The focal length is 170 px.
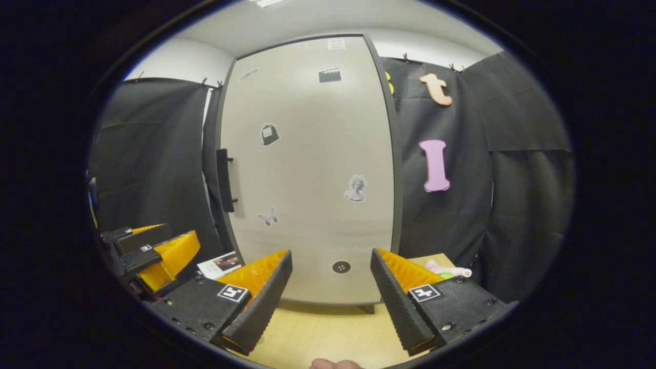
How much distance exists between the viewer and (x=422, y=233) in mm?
637

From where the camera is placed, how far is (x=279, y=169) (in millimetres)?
277

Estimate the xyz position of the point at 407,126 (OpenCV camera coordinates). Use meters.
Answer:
(0.338, -0.305, 0.610)

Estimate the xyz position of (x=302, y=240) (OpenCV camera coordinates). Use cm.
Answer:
(-5.0, 10.9, 28.8)

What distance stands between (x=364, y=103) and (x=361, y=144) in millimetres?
83

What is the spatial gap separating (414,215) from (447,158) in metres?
0.326

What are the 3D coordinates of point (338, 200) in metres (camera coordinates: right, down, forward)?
(0.014, 0.021, 0.268)

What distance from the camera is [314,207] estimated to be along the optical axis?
0.907 feet

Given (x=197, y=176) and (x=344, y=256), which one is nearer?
(x=344, y=256)

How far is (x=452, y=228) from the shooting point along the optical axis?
593 millimetres

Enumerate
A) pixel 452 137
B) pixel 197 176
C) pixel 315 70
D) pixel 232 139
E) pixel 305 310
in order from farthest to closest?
pixel 197 176
pixel 452 137
pixel 305 310
pixel 232 139
pixel 315 70

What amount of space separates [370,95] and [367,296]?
45.6 centimetres

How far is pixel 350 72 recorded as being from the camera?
22.8cm

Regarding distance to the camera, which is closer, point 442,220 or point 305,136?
point 305,136

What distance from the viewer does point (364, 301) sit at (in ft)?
0.939

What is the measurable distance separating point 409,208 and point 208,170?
3.773ft

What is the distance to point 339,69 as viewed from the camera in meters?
0.230

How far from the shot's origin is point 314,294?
29.9 centimetres

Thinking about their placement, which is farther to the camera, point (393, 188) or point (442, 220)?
point (442, 220)

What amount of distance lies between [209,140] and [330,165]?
0.989m

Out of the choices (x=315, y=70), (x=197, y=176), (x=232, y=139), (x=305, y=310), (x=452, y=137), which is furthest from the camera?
(x=197, y=176)

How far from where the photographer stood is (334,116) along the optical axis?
0.248 metres

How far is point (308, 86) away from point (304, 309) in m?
0.645
